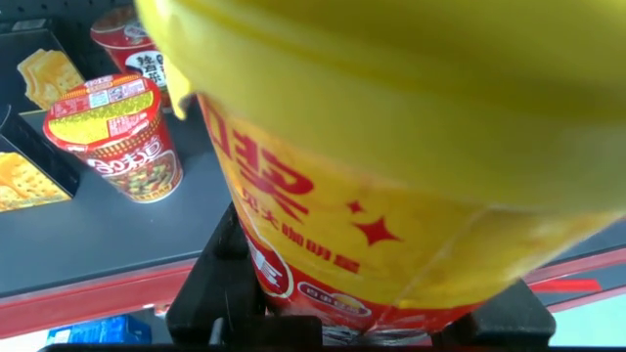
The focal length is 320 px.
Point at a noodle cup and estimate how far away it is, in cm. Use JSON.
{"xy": [111, 137], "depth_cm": 24.9}
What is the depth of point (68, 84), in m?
0.390
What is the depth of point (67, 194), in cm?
32.9
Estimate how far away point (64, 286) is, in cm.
27.8
